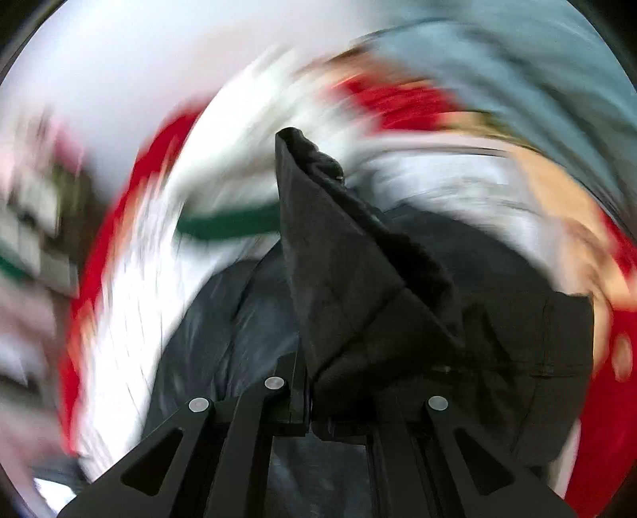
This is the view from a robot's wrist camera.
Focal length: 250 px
1. I want to know how far the surface at column 448, row 455 is from the camera. I need it in cm. Use a full sentence.
The estimated depth of the surface at column 448, row 455 from the camera is 3.8 centimetres.
2. camera to the surface at column 231, row 419 distance pls
I need it in cm. Use a full sentence.
From where the picture was taken, the surface at column 231, row 419 is about 5.8 centimetres away.
3. Range to the surface at column 112, row 235? I need it in cm. Use a full sentence.
The depth at the surface at column 112, row 235 is 46.2 centimetres.
4. How far away does the surface at column 360, row 390 sit from the point where this was shot? I need it in cm. Use a full sentence.
From where the picture was taken, the surface at column 360, row 390 is about 6.6 centimetres away.
5. Camera-to-surface at column 460, row 430 range? I need it in cm. Use a full sentence.
Looking through the camera, the surface at column 460, row 430 is about 4.7 centimetres away.
6. If I'm looking through this camera, how far away is the surface at column 327, row 384? I need it in cm. Use a full sentence.
The depth of the surface at column 327, row 384 is 6.7 centimetres.
7. What is the distance between the camera and the surface at column 341, row 433? I need it in cm. Use a full sentence.
In this image, the depth of the surface at column 341, row 433 is roughly 6.4 centimetres.
